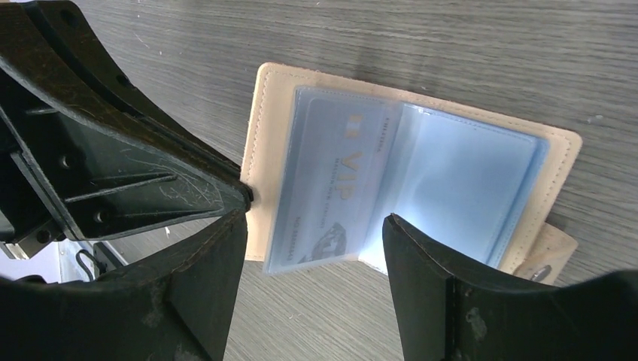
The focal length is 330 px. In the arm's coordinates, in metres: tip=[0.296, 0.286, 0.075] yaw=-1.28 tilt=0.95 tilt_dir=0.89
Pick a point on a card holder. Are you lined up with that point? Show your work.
Card holder: at (366, 150)
Going straight down, the gripper lands at: (349, 207)
Gap right in the picture ≈ 0.007 m
Gap up in the picture ≈ 0.029 m
Picture right, in the arm's axes = (cos(yaw), sin(yaw)) = (cos(-1.28), sin(-1.28)) = (0.287, -0.958)
Picture up, in the arm's axes = (-sin(yaw), cos(yaw)) = (0.958, 0.287)
Move = gap right · picture right + gap up · picture up = 0.007 · (0.287, -0.958) + 0.029 · (0.958, 0.287) = (0.030, 0.002) m
New position = tip + move = (0.296, 0.286) + (0.030, 0.002) = (0.326, 0.288) m
Length of the move = √(0.030² + 0.002²) = 0.030 m
Lined up (within 0.02 m)? 0.030 ≥ 0.02, so no
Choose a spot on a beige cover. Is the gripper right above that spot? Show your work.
Beige cover: at (280, 78)
Going straight down, the gripper lands at: (349, 207)
Gap right in the picture ≈ -0.006 m
Gap up in the picture ≈ 0.060 m
Picture right, in the arm's axes = (cos(yaw), sin(yaw)) = (cos(-1.28), sin(-1.28)) = (0.287, -0.958)
Picture up, in the arm's axes = (-sin(yaw), cos(yaw)) = (0.958, 0.287)
Move = gap right · picture right + gap up · picture up = -0.006 · (0.287, -0.958) + 0.060 · (0.958, 0.287) = (0.056, 0.023) m
New position = tip + move = (0.296, 0.286) + (0.056, 0.023) = (0.352, 0.309) m
Length of the move = √(0.056² + 0.023²) = 0.061 m
Lined up (within 0.02 m)? 0.061 ≥ 0.02, so no
